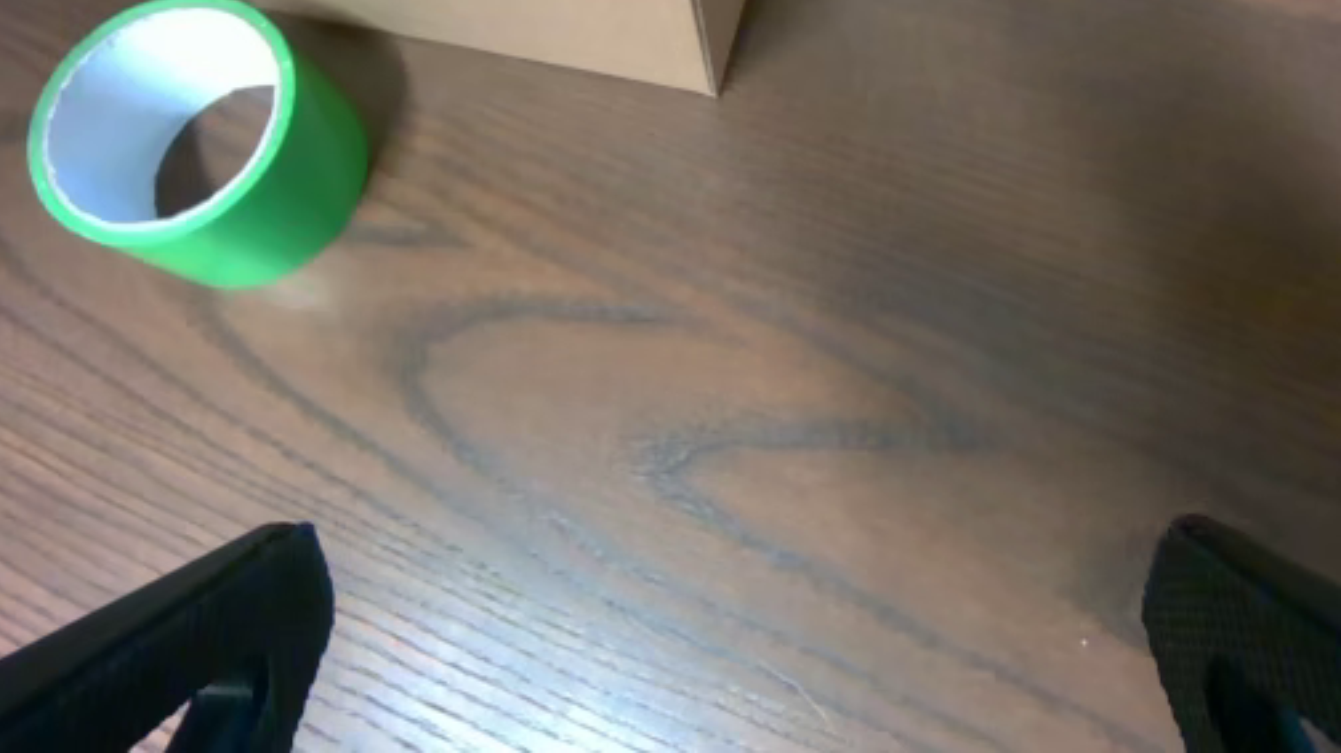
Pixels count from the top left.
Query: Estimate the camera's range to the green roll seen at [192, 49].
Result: 30.3 cm
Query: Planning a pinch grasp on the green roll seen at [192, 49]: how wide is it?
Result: 10.0 cm
